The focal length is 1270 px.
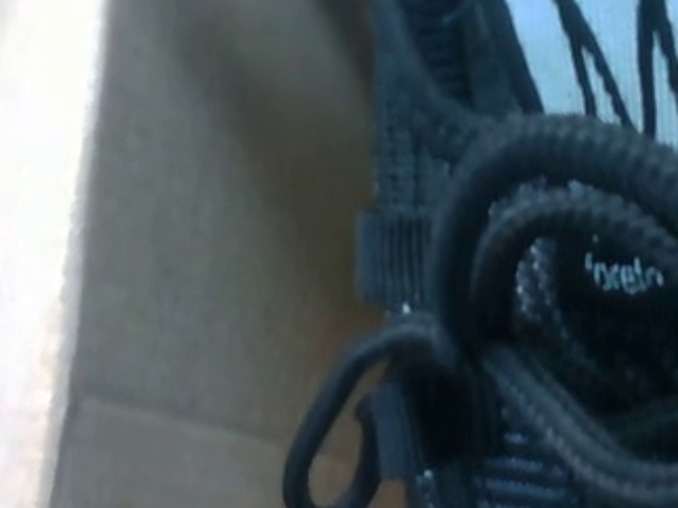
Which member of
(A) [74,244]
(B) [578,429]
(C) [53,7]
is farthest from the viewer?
(C) [53,7]

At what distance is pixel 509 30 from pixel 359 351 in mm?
37

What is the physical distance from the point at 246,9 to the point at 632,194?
0.482ft

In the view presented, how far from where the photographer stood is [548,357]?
0.356 ft

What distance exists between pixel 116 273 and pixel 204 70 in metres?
0.043

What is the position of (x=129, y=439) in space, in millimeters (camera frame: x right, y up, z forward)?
(-32, -28, 192)

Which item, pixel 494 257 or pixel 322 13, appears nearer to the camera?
pixel 494 257

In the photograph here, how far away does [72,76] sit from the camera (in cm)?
20.6

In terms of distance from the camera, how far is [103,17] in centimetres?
20.3

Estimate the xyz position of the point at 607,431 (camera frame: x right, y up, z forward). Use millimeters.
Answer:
(21, -14, 100)

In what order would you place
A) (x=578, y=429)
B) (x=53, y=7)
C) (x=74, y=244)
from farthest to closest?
(x=53, y=7), (x=74, y=244), (x=578, y=429)

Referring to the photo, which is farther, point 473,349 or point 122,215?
point 122,215

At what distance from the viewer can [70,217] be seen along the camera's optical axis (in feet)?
0.633

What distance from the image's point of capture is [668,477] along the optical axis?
90 millimetres

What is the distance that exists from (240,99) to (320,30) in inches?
1.22

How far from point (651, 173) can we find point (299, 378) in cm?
13.7

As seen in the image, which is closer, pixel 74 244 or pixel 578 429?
pixel 578 429

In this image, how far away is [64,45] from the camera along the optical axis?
21.5cm

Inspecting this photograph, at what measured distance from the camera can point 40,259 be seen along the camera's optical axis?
0.203m

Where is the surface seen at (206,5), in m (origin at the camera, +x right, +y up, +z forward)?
(-0.023, 0.043, 0.222)

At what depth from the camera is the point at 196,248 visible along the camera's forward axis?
210 millimetres

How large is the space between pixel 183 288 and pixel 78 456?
0.035m

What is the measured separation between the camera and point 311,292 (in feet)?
0.762
